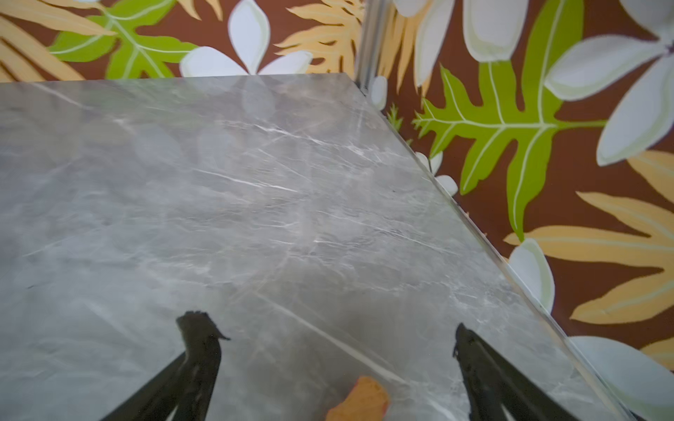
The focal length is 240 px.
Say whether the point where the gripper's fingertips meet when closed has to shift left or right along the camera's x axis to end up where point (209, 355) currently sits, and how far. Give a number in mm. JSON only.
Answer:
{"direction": "left", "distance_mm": 45}

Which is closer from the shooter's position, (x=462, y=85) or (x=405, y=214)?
(x=405, y=214)

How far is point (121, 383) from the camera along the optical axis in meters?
0.152

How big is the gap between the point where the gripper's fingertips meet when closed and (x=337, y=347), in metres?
0.097

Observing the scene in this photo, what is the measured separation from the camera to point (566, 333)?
248 mm

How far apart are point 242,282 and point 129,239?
0.113 meters

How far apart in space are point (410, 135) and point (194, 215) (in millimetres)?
360

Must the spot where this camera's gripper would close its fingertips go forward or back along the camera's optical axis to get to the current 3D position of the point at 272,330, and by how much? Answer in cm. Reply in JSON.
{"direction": "forward", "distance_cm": 8.6}

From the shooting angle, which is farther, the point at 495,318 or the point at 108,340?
the point at 495,318

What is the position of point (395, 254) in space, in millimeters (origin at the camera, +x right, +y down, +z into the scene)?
(59, 42, 235)

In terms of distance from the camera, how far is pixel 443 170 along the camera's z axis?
370mm

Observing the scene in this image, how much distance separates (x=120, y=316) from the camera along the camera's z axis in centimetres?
17.4

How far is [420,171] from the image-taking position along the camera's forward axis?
320 mm

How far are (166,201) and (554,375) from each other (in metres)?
0.371

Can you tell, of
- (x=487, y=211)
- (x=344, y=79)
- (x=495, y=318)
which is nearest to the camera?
(x=495, y=318)

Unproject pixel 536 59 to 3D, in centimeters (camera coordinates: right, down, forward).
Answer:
(19.3, -13.6, 22.9)

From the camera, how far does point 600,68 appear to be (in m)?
0.190

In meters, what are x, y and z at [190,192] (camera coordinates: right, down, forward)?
(-0.156, -0.017, 0.252)

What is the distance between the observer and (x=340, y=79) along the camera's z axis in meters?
0.464

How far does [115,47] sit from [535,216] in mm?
598

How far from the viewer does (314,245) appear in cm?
23.1

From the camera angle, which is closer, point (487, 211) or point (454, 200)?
point (487, 211)

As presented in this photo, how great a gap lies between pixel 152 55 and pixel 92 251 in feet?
1.055

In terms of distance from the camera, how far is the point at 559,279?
0.245 m

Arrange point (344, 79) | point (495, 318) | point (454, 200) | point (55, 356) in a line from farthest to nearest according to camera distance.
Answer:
1. point (344, 79)
2. point (454, 200)
3. point (495, 318)
4. point (55, 356)

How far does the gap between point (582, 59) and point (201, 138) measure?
0.399 metres

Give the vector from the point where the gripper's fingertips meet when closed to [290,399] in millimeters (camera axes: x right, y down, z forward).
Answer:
(-29, 68, 62)
